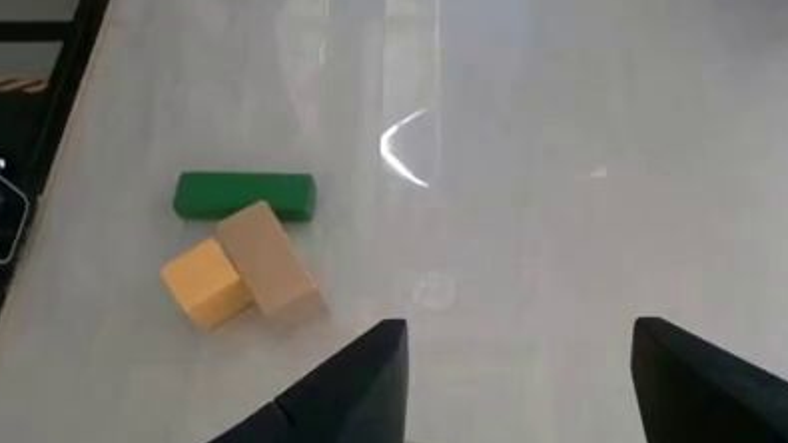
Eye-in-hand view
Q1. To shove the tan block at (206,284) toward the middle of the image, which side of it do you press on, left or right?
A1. left

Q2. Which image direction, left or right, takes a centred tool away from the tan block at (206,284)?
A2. right

